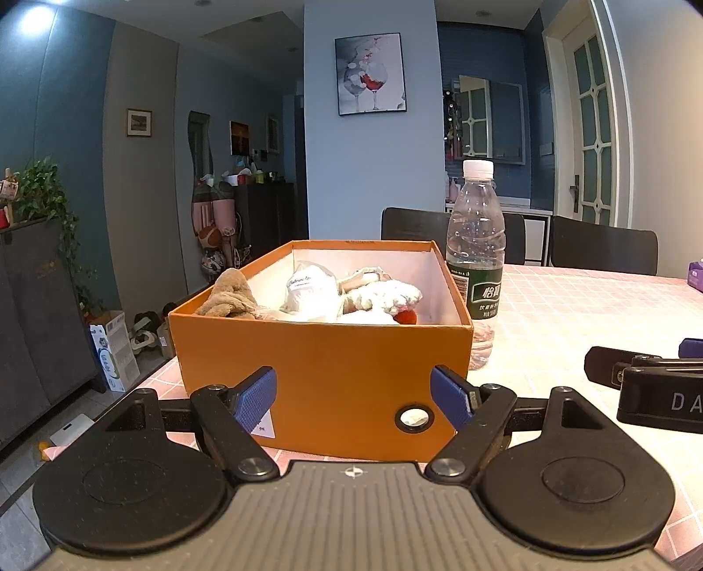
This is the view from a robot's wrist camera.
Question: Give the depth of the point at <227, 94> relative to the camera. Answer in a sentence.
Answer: The camera sees the point at <227, 94> at a depth of 274.1 cm.

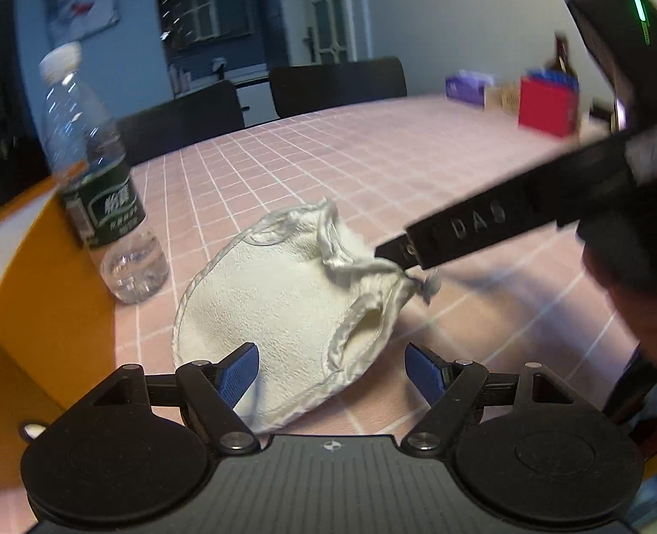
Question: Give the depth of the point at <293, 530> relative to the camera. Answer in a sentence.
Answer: The camera sees the point at <293, 530> at a depth of 3.8 cm.

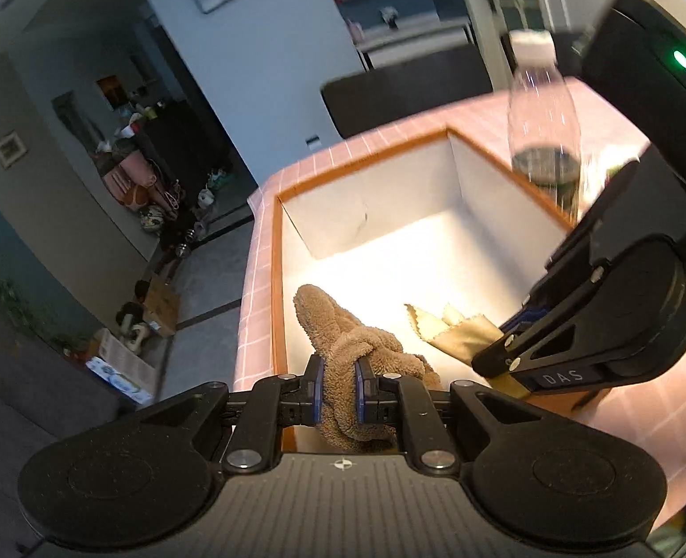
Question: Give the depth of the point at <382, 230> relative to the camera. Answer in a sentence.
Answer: The camera sees the point at <382, 230> at a depth of 40.9 cm.

